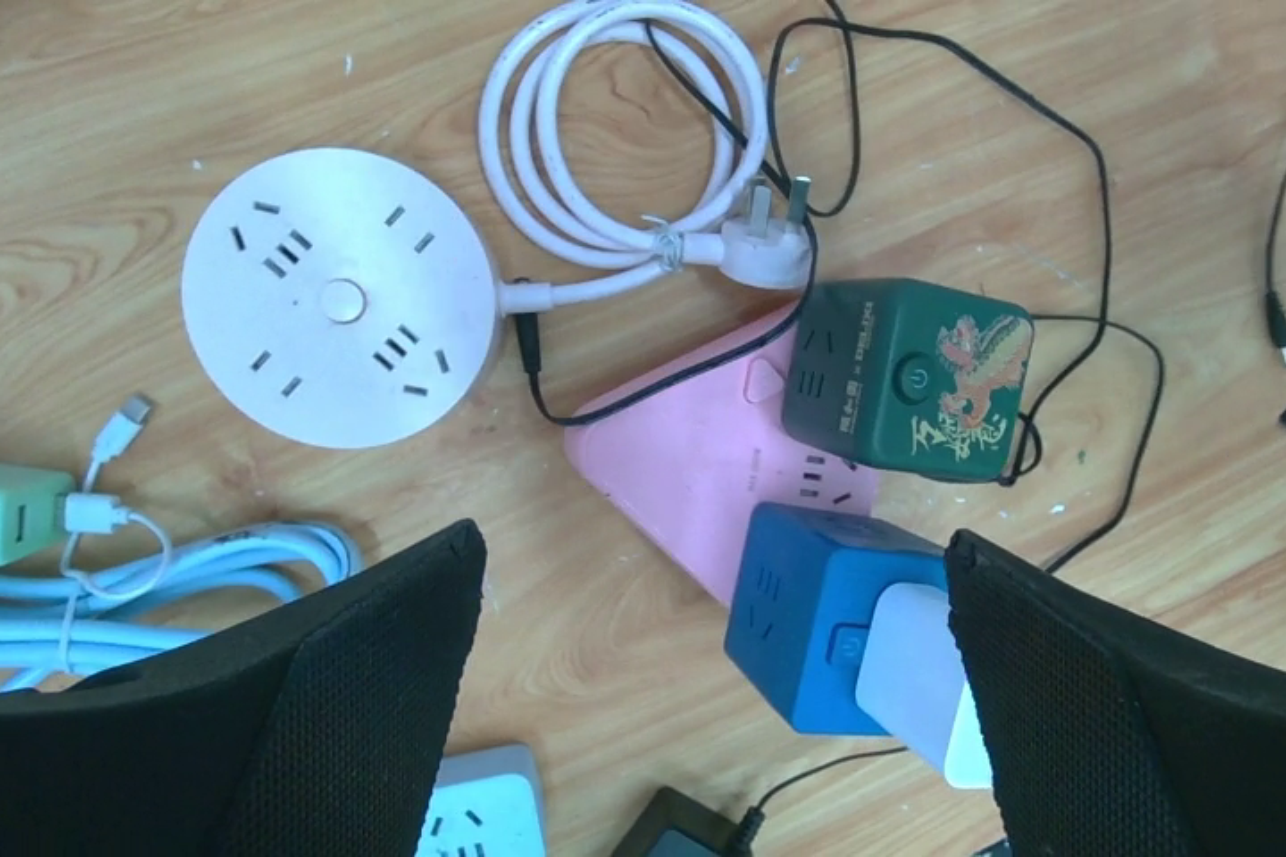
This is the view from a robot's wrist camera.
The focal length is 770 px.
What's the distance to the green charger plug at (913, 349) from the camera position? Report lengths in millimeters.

~223 millimeters

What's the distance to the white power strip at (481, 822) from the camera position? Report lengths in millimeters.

~289 millimeters

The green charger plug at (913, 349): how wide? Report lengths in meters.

~0.073 meters

